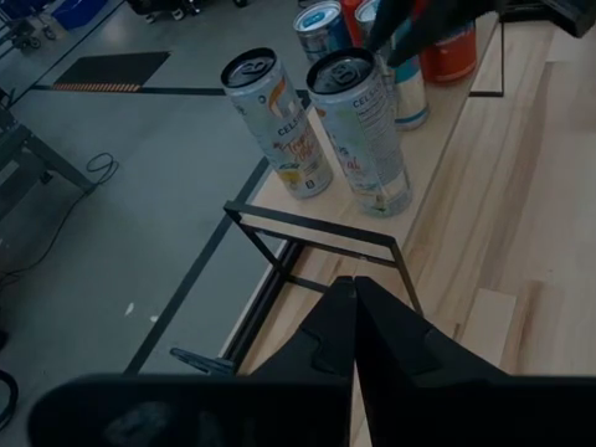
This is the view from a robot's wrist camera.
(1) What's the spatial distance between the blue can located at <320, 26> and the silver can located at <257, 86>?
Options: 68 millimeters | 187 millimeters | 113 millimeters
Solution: 113 millimeters
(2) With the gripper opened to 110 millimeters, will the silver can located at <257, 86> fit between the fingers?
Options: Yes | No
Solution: Yes
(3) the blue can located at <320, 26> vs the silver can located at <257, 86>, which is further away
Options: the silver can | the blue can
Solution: the blue can
